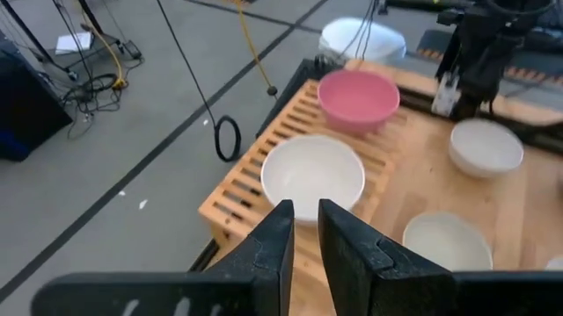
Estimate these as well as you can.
<question>How far from the camera would you say the surface at [102, 154] is in cm? Roughly is fine. Say it as you would aloud.</question>
<answer>One hundred ninety centimetres.</answer>
<question>How far from the camera would you say the surface at [122, 96] is in cm? Roughly is fine. Say it as you would aloud.</question>
<answer>Two hundred twenty-nine centimetres.</answer>
<question>How far from the camera would you say the surface at [413, 82] is in cm? Roughly is fine. Say it as you would aloud.</question>
<answer>Ninety centimetres.</answer>
<question>How far from the camera would you say the surface at [169, 82] is in cm? Roughly is fine. Say it as you would aloud.</question>
<answer>Two hundred thirty-eight centimetres.</answer>
<question>How far from the camera would you say the surface at [325, 206] is in cm? Roughly is fine. Say it as you would aloud.</question>
<answer>Nine centimetres.</answer>
<question>How far from the camera would you say the surface at [121, 66] is in cm? Roughly is fine. Say it as you would aloud.</question>
<answer>Two hundred fifty-five centimetres.</answer>
